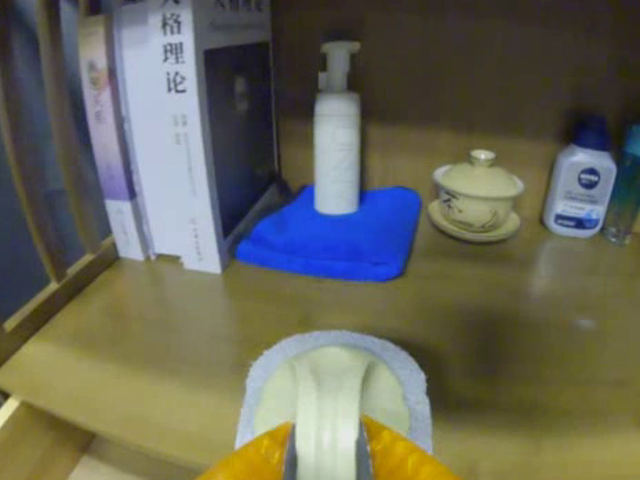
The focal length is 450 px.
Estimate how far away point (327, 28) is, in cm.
38.2
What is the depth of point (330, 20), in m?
0.38
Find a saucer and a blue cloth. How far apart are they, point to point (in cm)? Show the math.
Saucer: pixel (506, 226), depth ≈ 38.8 cm
Blue cloth: pixel (348, 247), depth ≈ 34.8 cm
Difference in the image plane ≈ 15.0 cm
Depth difference = 38.8 - 34.8 = 4.0 cm
Total distance = √(difference in the image plane² + depth difference²) = √(15.0² + 4.0²) = 15.5 cm
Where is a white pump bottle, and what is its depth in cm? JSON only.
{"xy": [335, 102], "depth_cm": 38.5}
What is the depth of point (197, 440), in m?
0.20
